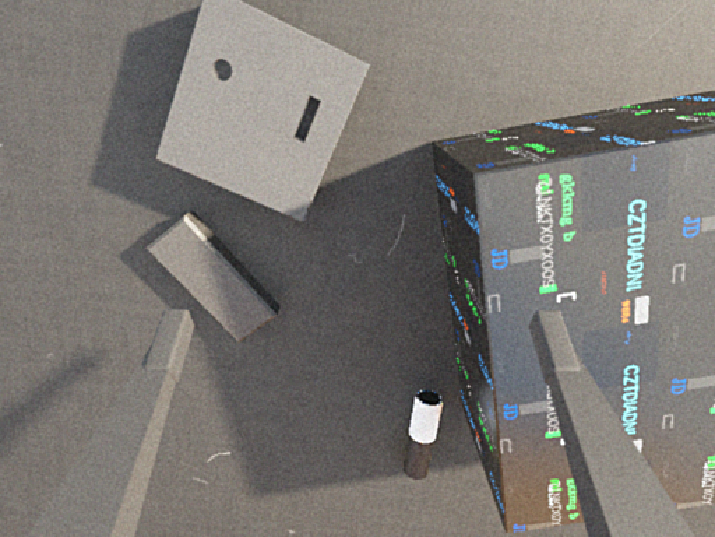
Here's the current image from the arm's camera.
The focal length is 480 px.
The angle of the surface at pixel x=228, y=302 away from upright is 90 degrees.
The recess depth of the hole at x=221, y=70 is 0.4cm.
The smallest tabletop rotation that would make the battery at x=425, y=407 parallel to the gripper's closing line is 84 degrees.
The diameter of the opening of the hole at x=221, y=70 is 0.8cm.
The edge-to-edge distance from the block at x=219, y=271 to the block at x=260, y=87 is 2.3cm.
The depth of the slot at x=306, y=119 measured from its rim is 0.8cm.
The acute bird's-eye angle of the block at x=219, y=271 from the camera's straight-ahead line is 35 degrees.
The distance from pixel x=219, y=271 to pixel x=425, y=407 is 12.5cm.
